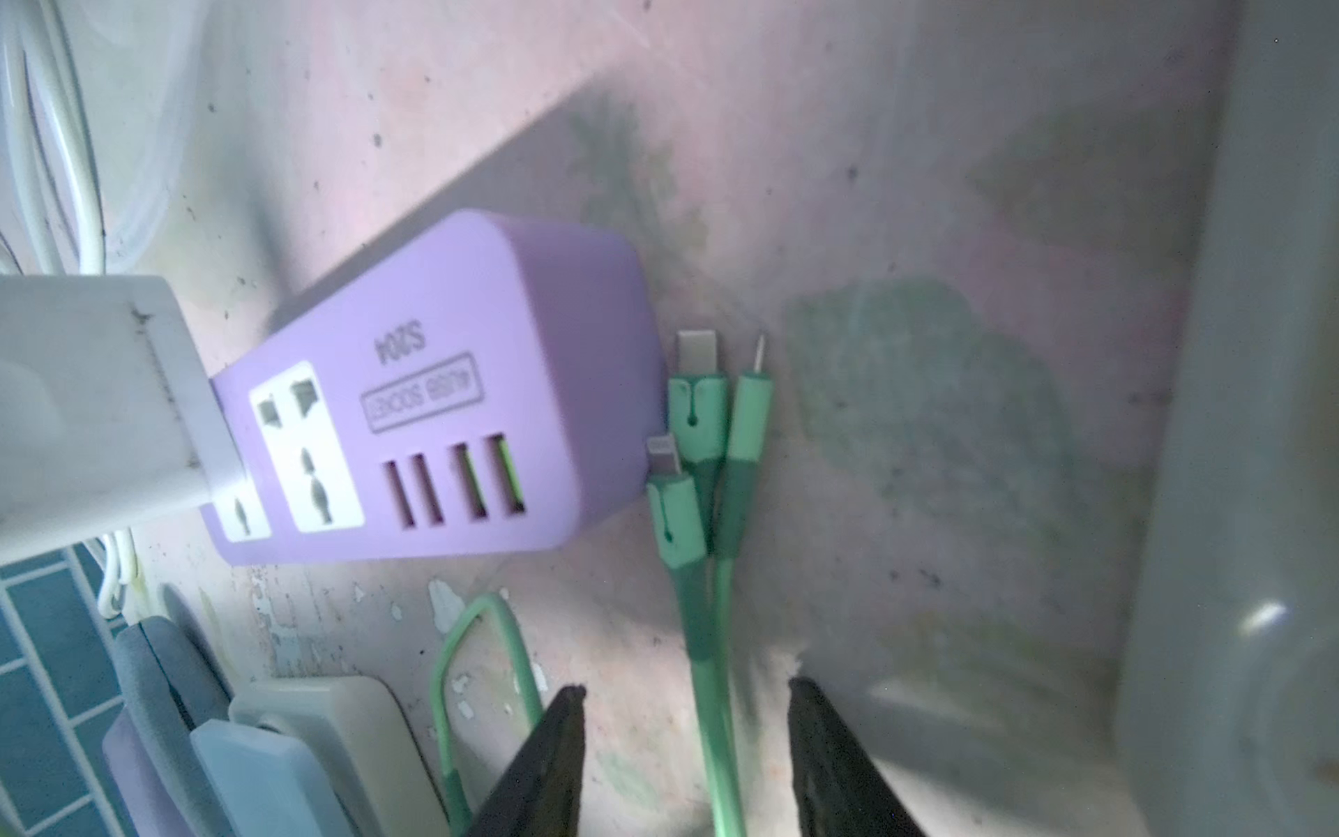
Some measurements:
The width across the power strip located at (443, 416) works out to 2.0 inches.
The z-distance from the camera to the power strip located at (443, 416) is 3.0 inches.
